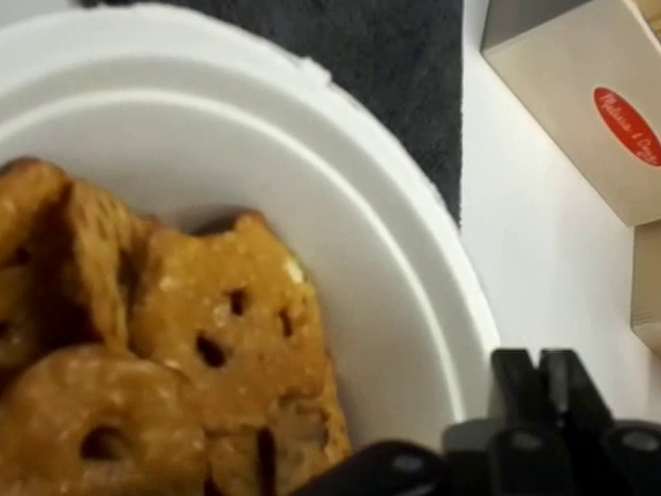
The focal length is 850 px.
- What's the depth to the surface at x=223, y=348?
- Approximately 165mm.
- Guess how far the surface at x=331, y=225 is from the lens.
- Somewhere near 191mm.
- Report the depth difference of the surface at x=322, y=306 with respect to the surface at x=277, y=366.
- The surface at x=322, y=306 is farther by 28mm.
- The surface at x=637, y=90 and the surface at x=180, y=100: which one is nearer to the camera?
- The nearer one is the surface at x=180, y=100.
- The surface at x=223, y=348 and the surface at x=637, y=90: distance?
- Looks like 244mm.
- Can you tell how far the surface at x=621, y=136 is from the camera?
- That's 364mm.
